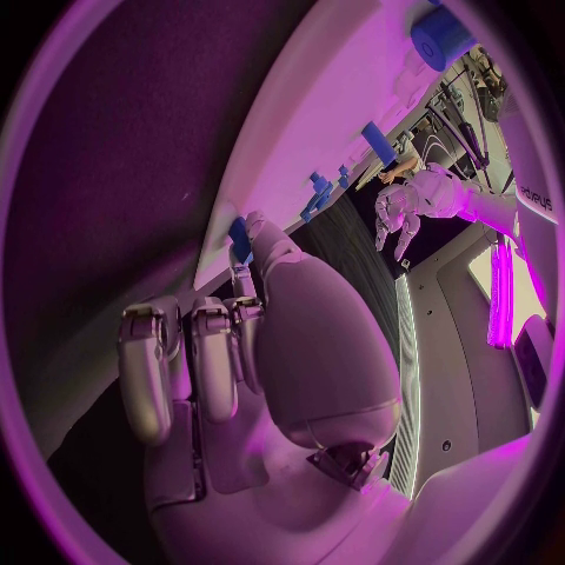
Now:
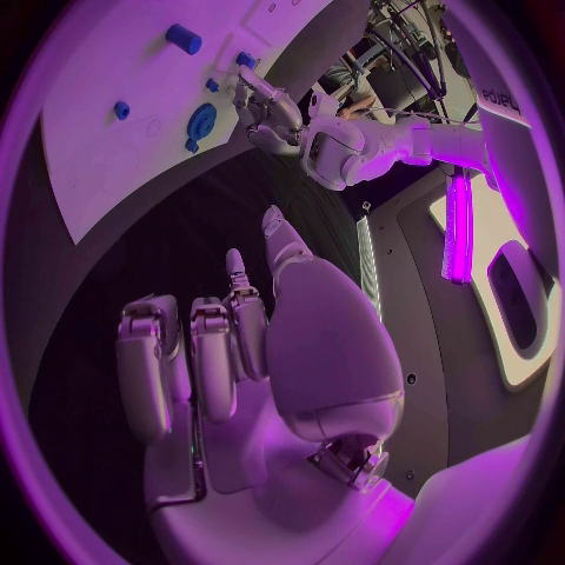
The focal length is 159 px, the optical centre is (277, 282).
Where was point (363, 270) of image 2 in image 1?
[402, 330]
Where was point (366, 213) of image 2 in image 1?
[405, 271]
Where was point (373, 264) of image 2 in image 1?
[413, 324]
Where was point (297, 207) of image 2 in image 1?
[346, 266]
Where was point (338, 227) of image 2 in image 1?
[380, 286]
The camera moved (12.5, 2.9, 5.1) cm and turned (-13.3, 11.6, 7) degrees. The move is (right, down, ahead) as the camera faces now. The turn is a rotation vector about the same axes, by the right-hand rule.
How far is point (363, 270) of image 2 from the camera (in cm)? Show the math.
Match in image 1: (402, 330)
Lens distortion: too large to triangulate
Estimated depth: about 214.5 cm
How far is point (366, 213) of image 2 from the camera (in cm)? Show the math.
Match in image 1: (405, 271)
Lens distortion: too large to triangulate
Estimated depth: about 279.6 cm
